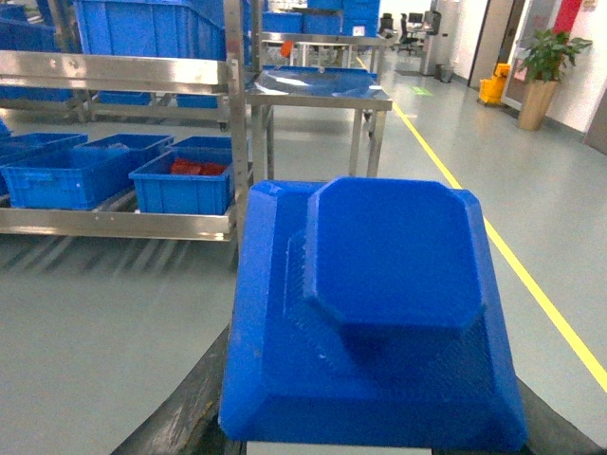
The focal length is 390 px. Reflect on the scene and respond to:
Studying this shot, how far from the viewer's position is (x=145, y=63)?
3.821ft

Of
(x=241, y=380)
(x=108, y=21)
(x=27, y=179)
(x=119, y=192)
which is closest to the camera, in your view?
(x=241, y=380)

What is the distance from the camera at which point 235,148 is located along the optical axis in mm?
1447

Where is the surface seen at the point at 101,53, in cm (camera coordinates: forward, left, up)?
(116.9, 65.0, 56.7)

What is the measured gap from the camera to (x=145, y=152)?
1.873 metres

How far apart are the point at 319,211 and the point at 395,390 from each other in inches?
1.22

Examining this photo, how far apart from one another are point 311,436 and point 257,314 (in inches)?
0.94

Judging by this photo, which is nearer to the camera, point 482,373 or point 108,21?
point 482,373

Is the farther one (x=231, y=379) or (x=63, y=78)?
(x=63, y=78)

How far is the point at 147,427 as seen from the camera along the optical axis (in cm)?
6.6

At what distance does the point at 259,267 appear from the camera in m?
0.067

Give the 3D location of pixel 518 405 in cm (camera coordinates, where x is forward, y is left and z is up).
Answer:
(6.3, -3.4, -2.8)

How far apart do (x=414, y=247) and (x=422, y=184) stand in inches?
0.54

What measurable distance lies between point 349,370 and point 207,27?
1559 mm

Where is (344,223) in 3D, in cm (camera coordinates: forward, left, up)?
(6.3, -0.5, 0.2)

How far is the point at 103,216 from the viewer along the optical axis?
1454mm

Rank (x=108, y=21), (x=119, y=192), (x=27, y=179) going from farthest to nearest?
(x=119, y=192) > (x=27, y=179) > (x=108, y=21)

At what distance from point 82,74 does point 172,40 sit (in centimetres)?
30.2

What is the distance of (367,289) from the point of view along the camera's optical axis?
5.8 centimetres

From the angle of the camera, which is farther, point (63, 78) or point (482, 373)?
point (63, 78)

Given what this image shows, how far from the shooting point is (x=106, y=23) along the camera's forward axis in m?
1.133

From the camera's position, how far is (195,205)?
4.829ft

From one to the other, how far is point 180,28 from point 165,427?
4.331 ft
